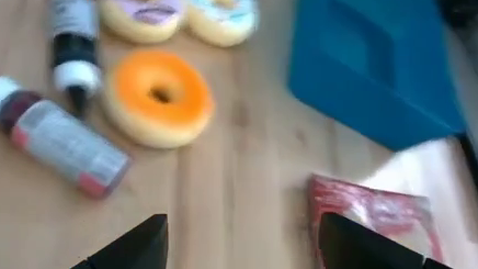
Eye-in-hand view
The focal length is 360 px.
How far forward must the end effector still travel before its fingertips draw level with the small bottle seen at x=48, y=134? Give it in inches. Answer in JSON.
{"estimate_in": 4.3}
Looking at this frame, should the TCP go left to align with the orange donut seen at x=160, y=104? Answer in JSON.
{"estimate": true}
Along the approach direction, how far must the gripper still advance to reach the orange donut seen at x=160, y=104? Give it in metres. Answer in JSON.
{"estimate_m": 0.164}
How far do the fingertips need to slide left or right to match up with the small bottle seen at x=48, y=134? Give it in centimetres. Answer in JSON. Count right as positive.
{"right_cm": -11.1}
